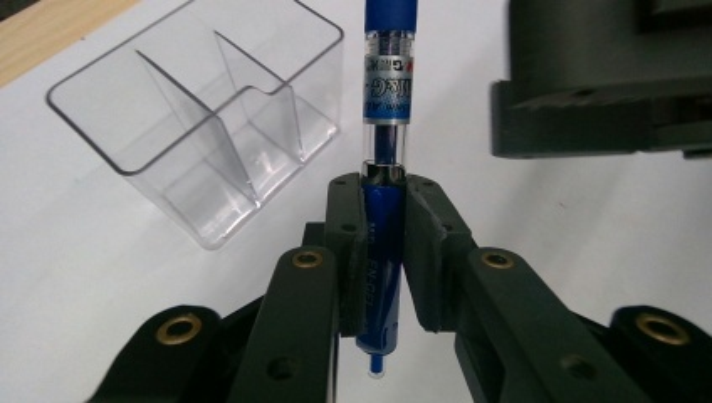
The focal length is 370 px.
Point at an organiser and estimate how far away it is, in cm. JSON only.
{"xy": [200, 106], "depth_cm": 15.9}
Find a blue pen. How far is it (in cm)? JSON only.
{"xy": [382, 282], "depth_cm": 11.3}
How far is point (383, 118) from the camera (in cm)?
10.2
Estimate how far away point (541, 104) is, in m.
0.07
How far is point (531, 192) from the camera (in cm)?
25.6
